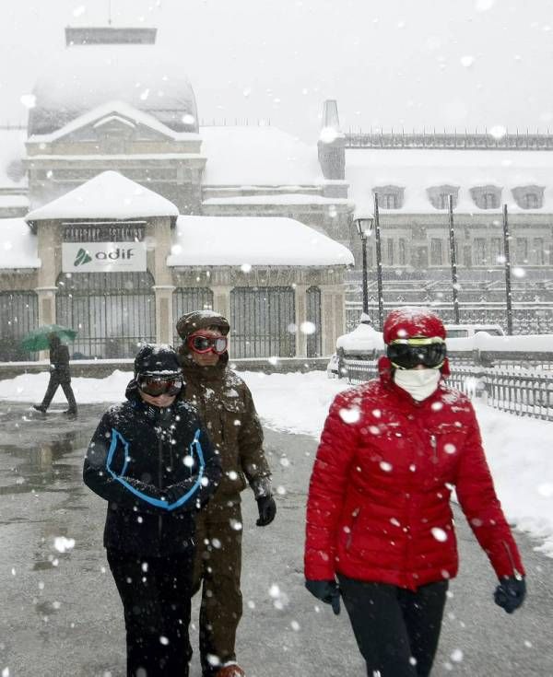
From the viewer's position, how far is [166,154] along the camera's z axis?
4612 centimetres

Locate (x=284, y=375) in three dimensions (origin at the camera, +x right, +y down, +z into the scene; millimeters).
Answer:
(264, 1243, 28656)

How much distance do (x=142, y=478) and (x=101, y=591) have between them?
2302 millimetres

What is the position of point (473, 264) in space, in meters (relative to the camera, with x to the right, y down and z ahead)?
(13.43, -5.03, 58.00)

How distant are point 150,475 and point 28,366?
2578 cm

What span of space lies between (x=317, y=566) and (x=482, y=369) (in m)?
12.7

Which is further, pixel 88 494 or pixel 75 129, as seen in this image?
pixel 75 129

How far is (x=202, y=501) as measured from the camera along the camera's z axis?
142 inches

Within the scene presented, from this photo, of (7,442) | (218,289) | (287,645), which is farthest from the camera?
(218,289)

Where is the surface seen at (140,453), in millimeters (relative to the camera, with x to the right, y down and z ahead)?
(-569, 482, 3559)

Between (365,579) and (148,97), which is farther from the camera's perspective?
(148,97)

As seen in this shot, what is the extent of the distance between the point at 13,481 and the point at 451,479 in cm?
786

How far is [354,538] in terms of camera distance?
298cm

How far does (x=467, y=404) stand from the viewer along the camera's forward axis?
125 inches

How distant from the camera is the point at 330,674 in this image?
405 centimetres

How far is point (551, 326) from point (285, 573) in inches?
1565

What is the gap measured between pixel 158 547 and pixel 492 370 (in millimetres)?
11848

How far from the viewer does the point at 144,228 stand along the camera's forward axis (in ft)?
97.5

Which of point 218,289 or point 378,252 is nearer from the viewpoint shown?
point 218,289

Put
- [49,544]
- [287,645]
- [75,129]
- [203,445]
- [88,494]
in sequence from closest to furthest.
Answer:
1. [203,445]
2. [287,645]
3. [49,544]
4. [88,494]
5. [75,129]

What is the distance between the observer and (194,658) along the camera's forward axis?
172 inches

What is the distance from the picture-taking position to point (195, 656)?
4.41m

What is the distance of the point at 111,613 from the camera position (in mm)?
5047
